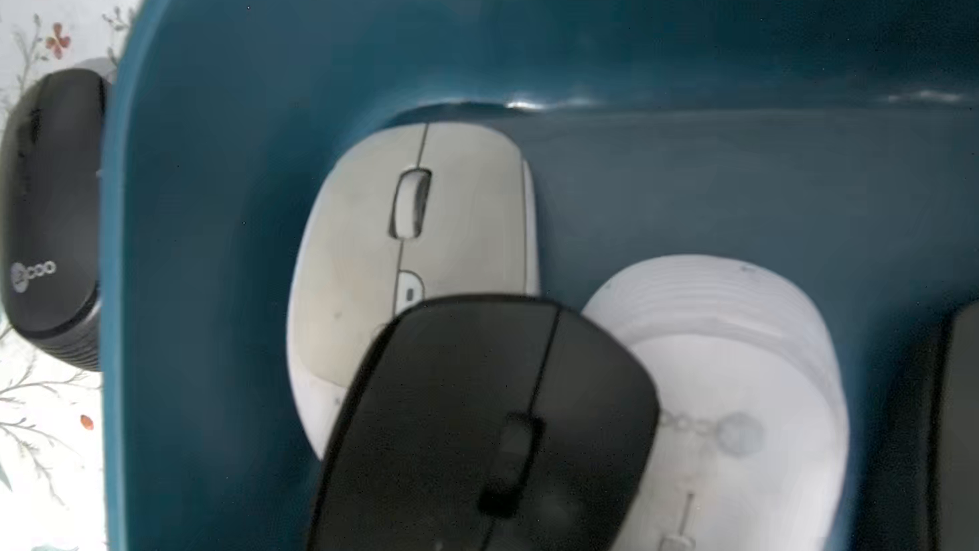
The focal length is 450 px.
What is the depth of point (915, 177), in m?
0.10
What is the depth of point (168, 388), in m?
0.09
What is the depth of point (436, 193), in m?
0.11
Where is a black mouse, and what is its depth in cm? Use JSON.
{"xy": [50, 149], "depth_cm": 14.8}
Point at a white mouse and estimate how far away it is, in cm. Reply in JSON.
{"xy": [421, 222], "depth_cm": 10.6}
